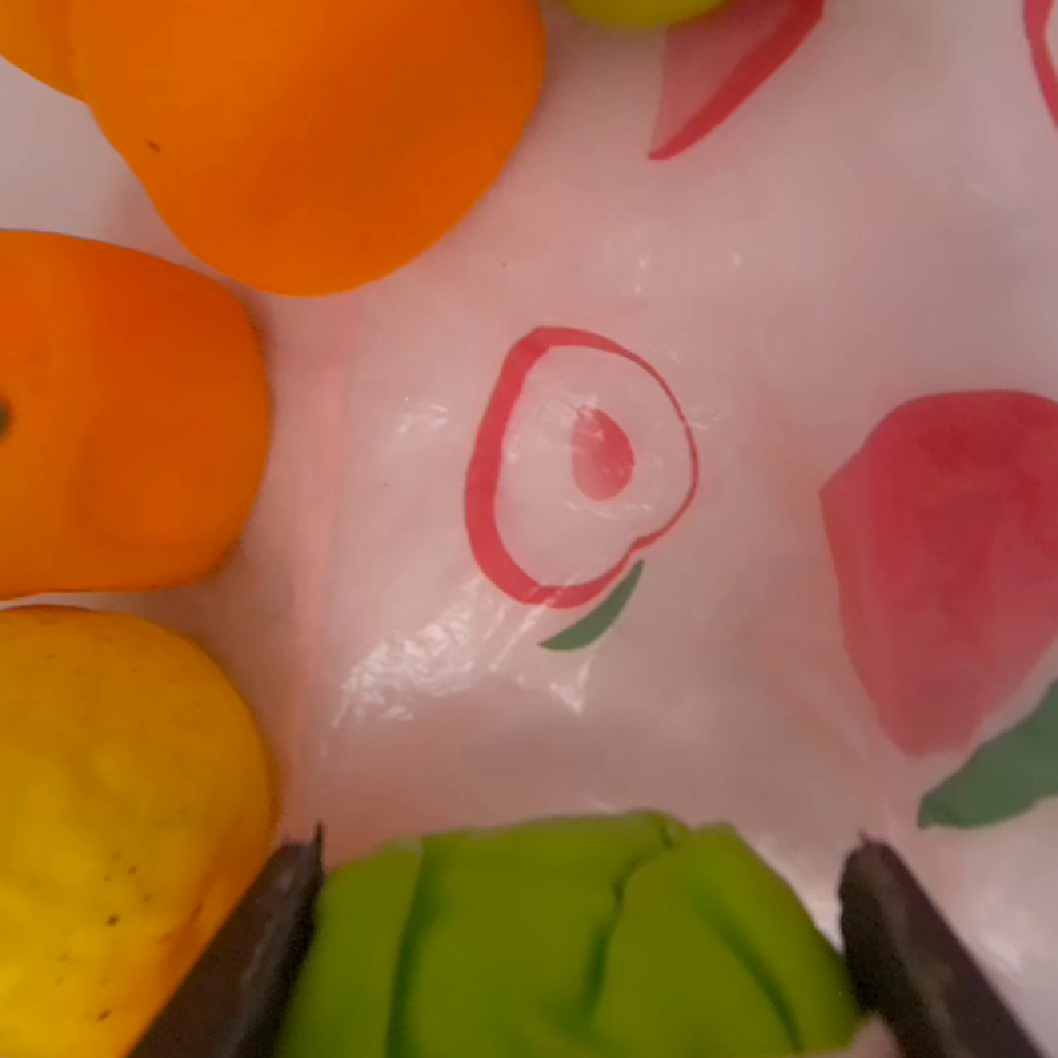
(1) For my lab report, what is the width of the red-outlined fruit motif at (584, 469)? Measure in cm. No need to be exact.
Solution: 4
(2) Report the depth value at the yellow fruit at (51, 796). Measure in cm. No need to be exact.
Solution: 14
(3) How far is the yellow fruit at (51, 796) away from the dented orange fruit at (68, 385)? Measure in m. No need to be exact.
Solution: 0.06
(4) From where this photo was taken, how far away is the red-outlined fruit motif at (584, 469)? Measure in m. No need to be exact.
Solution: 0.17
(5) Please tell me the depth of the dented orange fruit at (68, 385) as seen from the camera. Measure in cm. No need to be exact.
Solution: 16
